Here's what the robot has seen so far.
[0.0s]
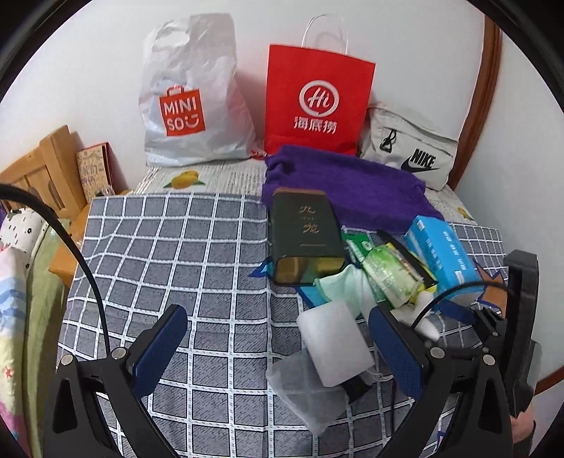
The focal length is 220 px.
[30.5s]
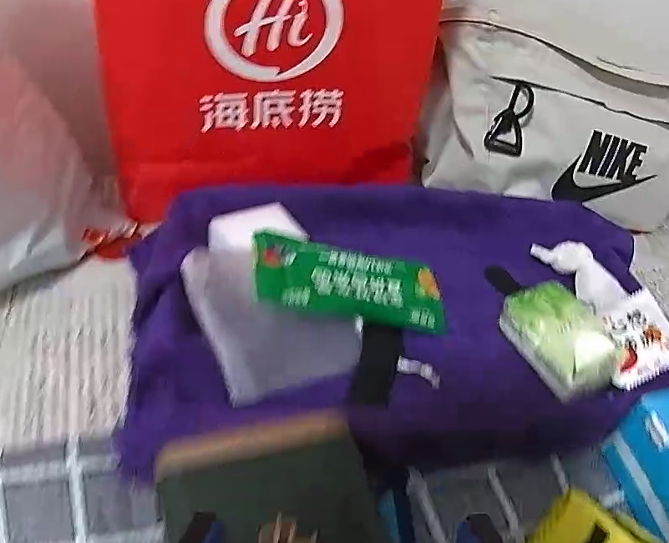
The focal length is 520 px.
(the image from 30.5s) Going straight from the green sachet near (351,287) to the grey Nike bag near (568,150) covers 24.6cm.
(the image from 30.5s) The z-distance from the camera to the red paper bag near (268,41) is 31.2cm.
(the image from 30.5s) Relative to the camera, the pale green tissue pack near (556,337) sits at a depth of 29.2cm.
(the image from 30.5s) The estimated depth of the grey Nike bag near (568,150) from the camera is 40.2cm.
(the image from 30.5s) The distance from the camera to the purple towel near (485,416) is 23.0cm.
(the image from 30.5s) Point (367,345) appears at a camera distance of 29.4cm.
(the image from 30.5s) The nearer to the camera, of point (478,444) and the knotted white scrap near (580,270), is point (478,444).
